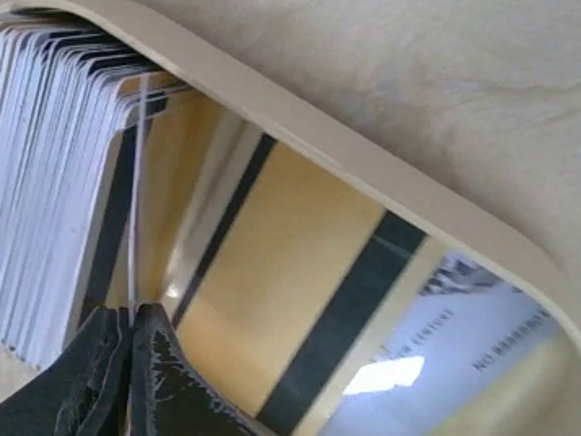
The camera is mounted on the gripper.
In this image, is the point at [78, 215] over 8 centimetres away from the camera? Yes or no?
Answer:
yes
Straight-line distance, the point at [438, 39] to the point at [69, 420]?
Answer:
about 14.4 centimetres
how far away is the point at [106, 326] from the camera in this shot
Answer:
about 12.1 centimetres
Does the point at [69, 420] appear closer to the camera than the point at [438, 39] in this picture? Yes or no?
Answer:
yes
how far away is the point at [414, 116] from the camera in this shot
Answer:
about 19.7 centimetres
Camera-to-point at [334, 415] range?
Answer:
about 21.8 centimetres
